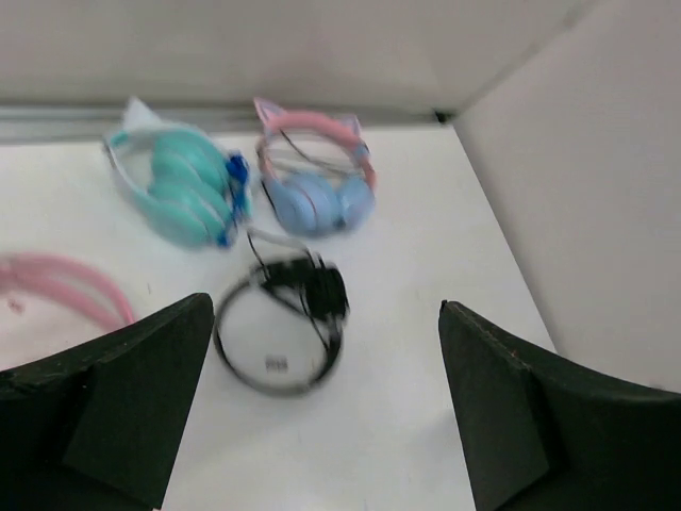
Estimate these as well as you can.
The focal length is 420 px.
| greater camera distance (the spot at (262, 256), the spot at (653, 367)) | spot at (653, 367) |
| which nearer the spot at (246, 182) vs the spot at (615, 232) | spot at (246, 182) |
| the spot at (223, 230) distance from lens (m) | 0.473 |
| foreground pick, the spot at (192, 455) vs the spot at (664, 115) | spot at (192, 455) |
